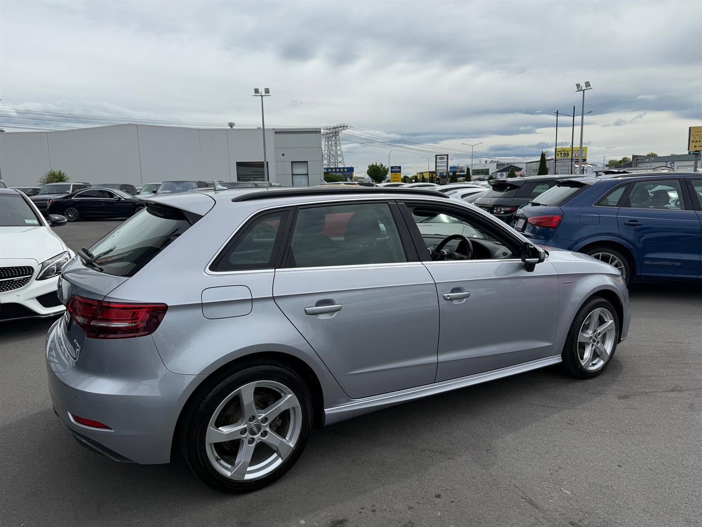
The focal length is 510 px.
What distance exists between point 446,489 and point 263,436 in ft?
3.44

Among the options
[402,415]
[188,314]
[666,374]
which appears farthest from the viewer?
[666,374]

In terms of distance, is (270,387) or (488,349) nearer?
(270,387)

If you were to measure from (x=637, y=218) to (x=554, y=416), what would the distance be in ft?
14.0

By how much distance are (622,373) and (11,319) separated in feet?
19.5

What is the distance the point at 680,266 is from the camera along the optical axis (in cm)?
670

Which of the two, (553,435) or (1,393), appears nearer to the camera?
(553,435)

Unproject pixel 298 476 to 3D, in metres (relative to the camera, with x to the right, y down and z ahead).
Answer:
(-0.31, 1.24, 2.94)

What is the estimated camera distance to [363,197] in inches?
131

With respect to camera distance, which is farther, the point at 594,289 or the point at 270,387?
the point at 594,289

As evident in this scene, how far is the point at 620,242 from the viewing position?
6738mm

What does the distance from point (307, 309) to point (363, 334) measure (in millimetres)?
407

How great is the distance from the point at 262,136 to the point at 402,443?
5200cm

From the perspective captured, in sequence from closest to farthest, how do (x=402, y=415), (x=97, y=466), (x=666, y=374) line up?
(x=97, y=466)
(x=402, y=415)
(x=666, y=374)

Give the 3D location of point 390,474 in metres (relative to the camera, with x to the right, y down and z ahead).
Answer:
(0.23, 1.23, 2.95)

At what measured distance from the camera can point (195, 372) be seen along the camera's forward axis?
250cm

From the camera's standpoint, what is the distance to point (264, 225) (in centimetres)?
288

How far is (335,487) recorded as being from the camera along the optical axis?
283 centimetres

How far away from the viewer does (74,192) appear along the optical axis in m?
23.1

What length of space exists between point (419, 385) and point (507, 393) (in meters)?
1.09

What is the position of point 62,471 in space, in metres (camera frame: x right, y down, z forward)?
(-1.71, 1.23, 3.00)

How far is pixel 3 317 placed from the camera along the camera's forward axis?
206 inches

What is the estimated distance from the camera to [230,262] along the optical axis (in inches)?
107
